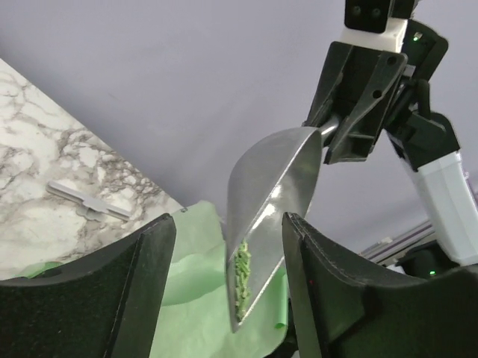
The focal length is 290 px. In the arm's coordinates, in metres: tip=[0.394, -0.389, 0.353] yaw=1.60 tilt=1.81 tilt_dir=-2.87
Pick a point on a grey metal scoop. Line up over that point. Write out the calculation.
Grey metal scoop: at (272, 180)
Spot straight below the gripper: (227, 219)
Offset right in the image ≈ 0.004 m
Offset up in the image ≈ 0.010 m
Image right, in the arm's axes = (cos(yaw), sin(yaw)) = (cos(1.60), sin(1.60)) = (-0.029, 1.000)
Image up, in the arm's axes = (-sin(yaw), cos(yaw)) = (-1.000, -0.029)
Move = offset right · image right + offset up · image up = 0.004 · (-0.029, 1.000) + 0.010 · (-1.000, -0.029) = (-0.010, 0.004) m
Target = tip + move = (0.394, -0.389) + (-0.010, 0.004) = (0.384, -0.385) m
Distance to move = √((-0.010)² + 0.004²) = 0.011 m
Lined up already (within 0.02 m)? 0.011 < 0.02, so yes
